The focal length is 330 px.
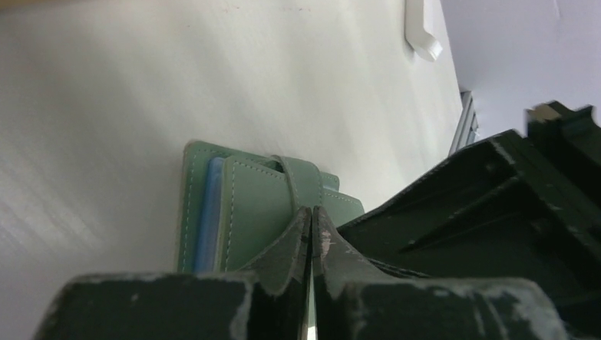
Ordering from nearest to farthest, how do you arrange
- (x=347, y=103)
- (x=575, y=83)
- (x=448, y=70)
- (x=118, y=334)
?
(x=118, y=334)
(x=347, y=103)
(x=448, y=70)
(x=575, y=83)

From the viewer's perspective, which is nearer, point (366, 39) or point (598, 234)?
point (598, 234)

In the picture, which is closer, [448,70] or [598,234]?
[598,234]

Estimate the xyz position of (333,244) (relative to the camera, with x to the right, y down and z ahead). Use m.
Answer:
(0.010, 0.022, 0.097)

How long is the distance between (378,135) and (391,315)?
0.798 feet

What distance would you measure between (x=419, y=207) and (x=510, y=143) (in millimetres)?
39

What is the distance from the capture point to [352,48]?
0.240 m

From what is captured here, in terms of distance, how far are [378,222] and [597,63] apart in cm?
56.3

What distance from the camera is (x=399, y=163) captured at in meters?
0.296

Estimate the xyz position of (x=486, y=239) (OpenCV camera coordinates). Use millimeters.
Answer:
(60, 23, 104)

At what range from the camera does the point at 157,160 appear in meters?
0.118

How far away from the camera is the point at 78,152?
99 millimetres

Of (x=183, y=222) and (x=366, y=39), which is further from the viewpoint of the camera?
(x=366, y=39)

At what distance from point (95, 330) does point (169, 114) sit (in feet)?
0.338

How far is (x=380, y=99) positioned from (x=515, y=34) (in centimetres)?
38.7

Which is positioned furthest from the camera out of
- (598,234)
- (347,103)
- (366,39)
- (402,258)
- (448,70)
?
(448,70)

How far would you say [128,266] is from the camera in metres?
0.108

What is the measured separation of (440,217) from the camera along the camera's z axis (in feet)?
0.388

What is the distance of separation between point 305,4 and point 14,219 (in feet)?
0.566

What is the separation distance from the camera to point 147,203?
0.115 metres

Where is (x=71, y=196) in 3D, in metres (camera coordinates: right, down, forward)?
(-0.066, 0.008, 0.097)

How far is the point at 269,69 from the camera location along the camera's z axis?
16.7 centimetres

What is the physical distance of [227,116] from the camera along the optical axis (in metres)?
0.144
